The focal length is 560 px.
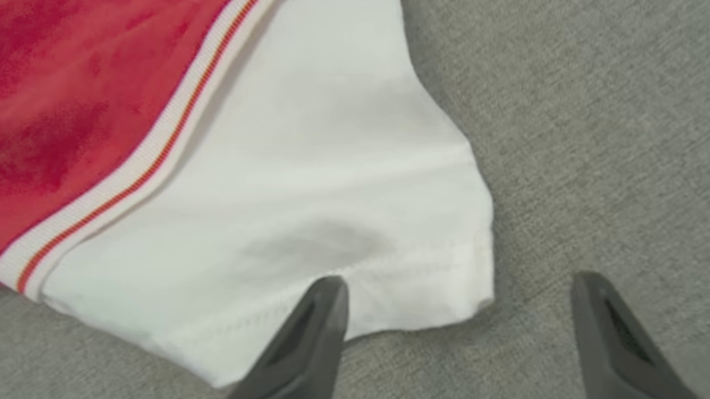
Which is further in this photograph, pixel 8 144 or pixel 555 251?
pixel 8 144

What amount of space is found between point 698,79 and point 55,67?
0.728 ft

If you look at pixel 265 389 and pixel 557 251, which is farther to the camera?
pixel 557 251

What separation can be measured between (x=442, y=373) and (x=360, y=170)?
0.186 feet

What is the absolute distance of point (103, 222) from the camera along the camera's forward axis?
0.564ft

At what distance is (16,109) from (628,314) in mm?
185

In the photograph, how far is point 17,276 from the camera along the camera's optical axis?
176 mm

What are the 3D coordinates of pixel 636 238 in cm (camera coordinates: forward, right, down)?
(12.1, 6.5, 0.9)

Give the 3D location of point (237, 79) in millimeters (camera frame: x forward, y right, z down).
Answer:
(165, -32, -33)

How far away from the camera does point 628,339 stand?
8.4 cm

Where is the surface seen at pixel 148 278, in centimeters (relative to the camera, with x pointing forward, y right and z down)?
(15.9, -5.6, 2.2)

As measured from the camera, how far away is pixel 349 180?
149 millimetres

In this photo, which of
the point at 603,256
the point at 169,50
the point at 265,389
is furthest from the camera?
the point at 169,50

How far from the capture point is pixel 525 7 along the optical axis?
6.04 inches

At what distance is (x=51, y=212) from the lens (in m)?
0.183

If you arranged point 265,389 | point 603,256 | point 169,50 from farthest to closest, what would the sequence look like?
point 169,50, point 603,256, point 265,389

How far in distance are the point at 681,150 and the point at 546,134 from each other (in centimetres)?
3.2

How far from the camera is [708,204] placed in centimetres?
11.7

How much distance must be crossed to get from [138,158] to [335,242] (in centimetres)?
7.2

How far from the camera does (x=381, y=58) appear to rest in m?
0.151

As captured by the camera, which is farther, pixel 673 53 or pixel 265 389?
pixel 673 53

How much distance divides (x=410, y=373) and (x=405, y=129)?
0.062 meters

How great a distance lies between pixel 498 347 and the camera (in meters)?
0.126
